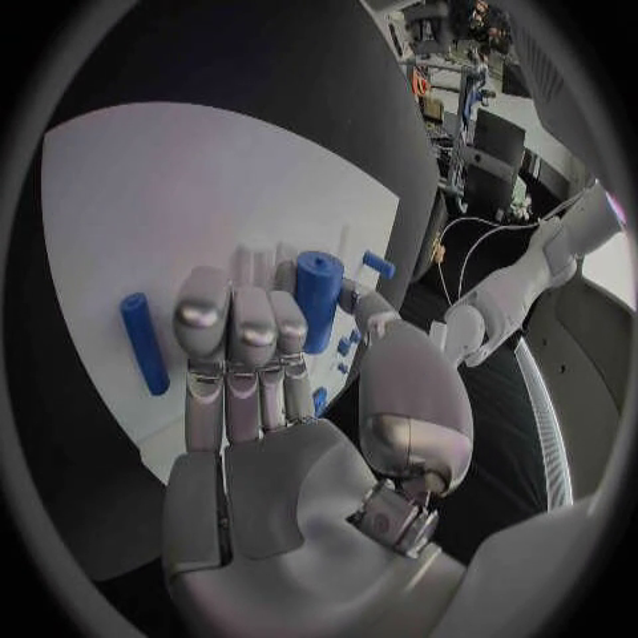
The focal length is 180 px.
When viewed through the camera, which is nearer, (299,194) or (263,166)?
(263,166)

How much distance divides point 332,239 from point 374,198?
83 millimetres

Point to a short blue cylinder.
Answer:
(317, 299)

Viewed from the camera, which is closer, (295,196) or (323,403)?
(295,196)

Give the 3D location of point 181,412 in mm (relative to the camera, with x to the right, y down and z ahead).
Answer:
(-107, 62, 114)

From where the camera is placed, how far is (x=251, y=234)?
4.19 inches

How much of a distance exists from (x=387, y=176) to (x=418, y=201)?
0.219 m

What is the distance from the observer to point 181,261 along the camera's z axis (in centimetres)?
8.0

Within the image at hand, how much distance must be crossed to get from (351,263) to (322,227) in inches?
2.84

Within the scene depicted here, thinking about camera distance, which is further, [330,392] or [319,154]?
[330,392]

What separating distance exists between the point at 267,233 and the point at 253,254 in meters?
0.015

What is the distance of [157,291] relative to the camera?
7.5 cm

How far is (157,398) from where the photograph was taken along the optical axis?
0.308 feet

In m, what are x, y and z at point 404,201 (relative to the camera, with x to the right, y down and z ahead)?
(0.171, -0.175, 0.285)

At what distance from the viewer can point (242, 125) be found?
7.2cm

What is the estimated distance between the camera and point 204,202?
7.7cm

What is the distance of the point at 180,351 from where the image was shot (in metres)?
0.099

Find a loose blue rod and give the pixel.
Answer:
(144, 344)

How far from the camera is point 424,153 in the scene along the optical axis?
0.280 metres
